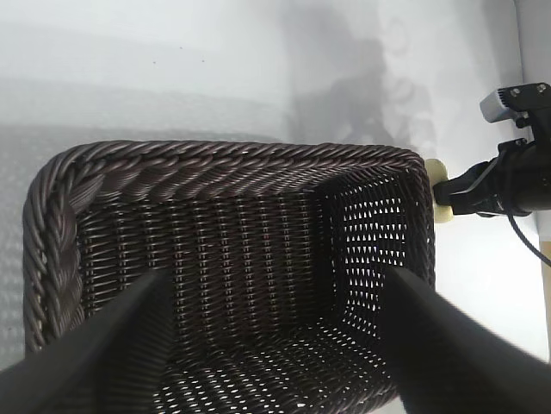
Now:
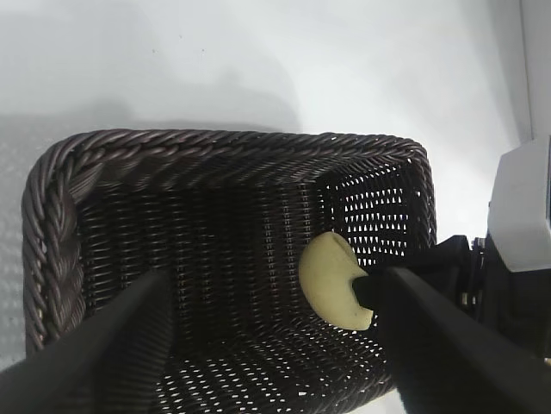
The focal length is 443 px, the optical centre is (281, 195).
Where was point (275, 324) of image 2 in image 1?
[274, 335]
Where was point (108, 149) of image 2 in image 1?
[108, 160]
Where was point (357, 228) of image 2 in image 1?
[356, 238]
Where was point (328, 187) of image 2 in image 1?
[327, 197]
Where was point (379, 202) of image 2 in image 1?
[377, 211]
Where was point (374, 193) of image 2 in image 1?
[372, 203]
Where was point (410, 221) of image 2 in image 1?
[408, 231]
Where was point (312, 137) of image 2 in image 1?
[311, 148]
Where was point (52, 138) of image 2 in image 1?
[53, 148]
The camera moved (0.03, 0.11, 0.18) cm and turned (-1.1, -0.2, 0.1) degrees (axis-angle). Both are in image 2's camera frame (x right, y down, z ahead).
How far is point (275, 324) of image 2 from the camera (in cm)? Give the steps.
In image 1: (274, 335)
Lens distortion: small
Corrected for the turn = (274, 335) rotated by (1.1, 0.2, -0.1) degrees = (276, 326)
Parallax in y = 326 - 324 = 2 px, too small to triangulate
Estimated depth ~ 37.7 cm
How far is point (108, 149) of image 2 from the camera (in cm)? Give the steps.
In image 1: (108, 160)
Lens distortion: small
Corrected for the turn = (108, 160) rotated by (1.1, 0.2, -0.1) degrees = (109, 152)
Parallax in y = 152 - 149 = 3 px, too small to triangulate
Estimated depth ~ 21.7 cm
